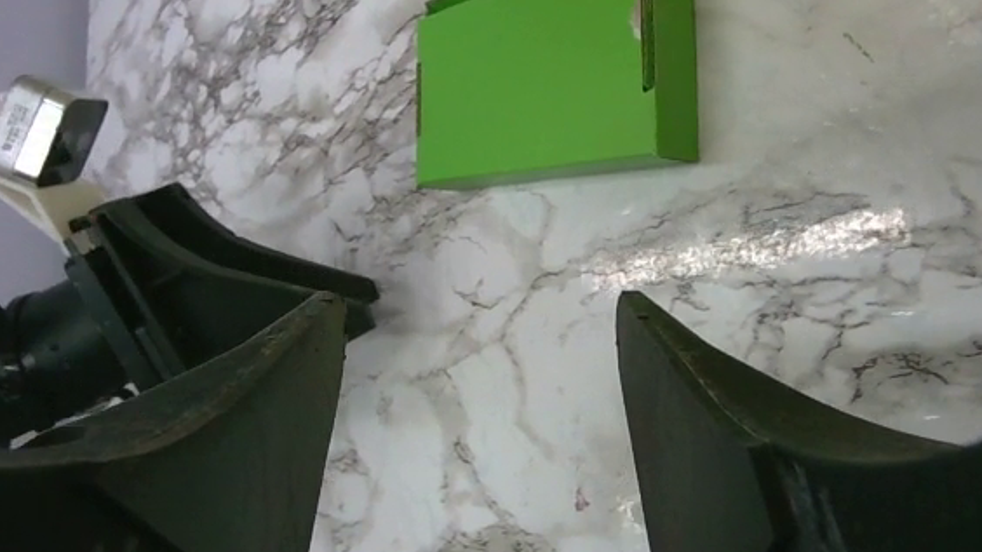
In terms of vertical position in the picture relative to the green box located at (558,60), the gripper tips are further down.
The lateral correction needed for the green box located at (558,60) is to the right.
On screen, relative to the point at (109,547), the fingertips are higher.
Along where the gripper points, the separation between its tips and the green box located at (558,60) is 131 mm.
